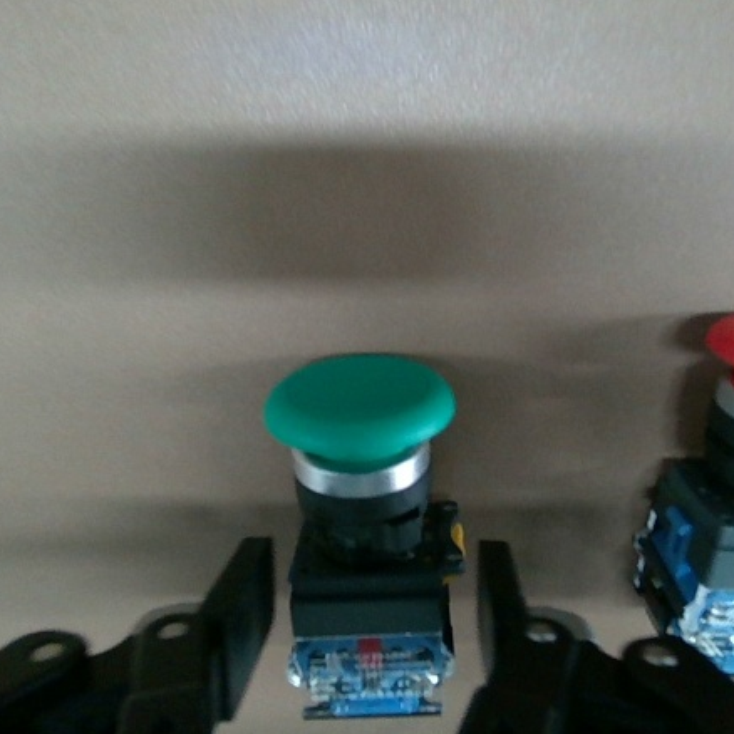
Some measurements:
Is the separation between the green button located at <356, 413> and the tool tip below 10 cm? Yes.
